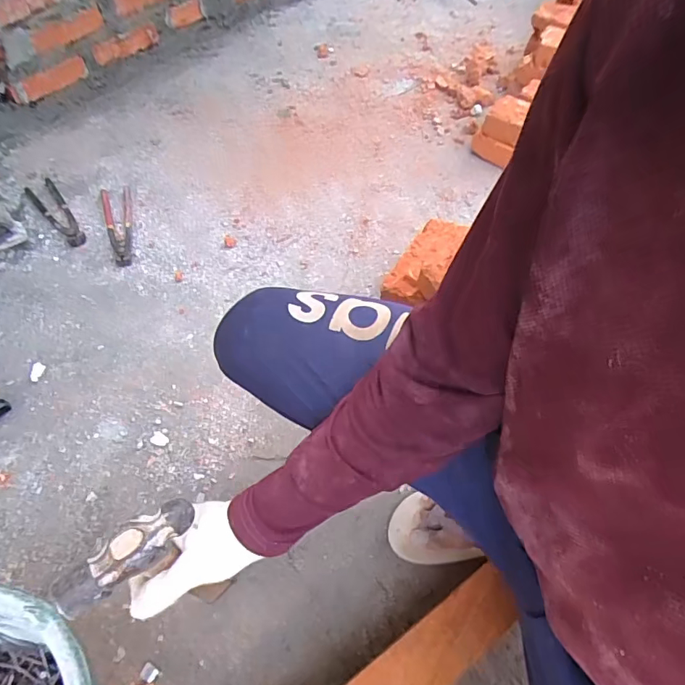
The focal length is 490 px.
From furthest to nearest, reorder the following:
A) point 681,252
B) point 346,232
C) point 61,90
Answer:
point 61,90, point 346,232, point 681,252

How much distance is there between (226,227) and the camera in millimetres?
977

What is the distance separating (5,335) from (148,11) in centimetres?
87.4

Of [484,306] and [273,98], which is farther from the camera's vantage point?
[273,98]

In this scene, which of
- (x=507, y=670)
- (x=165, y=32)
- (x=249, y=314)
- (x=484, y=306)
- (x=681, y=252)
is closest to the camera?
(x=681, y=252)

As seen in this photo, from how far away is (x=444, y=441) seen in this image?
374mm

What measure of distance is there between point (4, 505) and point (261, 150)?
85.1cm

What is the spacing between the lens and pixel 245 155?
3.593 feet

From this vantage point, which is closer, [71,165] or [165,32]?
[71,165]

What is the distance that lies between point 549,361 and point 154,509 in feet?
1.962

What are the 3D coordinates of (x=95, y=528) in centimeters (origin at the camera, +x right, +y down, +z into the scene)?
(-33.5, 25.1, 64.2)

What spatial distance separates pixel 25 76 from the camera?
3.452 ft

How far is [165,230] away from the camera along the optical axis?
0.966 metres

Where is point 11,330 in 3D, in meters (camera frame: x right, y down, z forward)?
(-0.562, -0.020, 0.813)

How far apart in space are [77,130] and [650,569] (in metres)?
1.344

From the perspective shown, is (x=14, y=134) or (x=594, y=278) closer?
(x=594, y=278)

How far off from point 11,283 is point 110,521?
0.496 meters

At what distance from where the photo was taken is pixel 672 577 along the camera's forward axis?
204 mm

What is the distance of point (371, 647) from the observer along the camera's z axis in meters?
0.570

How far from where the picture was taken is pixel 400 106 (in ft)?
4.108

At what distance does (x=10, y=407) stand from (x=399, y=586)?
0.629m

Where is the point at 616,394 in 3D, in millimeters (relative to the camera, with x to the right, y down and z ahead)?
(112, 22, 201)

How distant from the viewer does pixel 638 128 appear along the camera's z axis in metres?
0.167
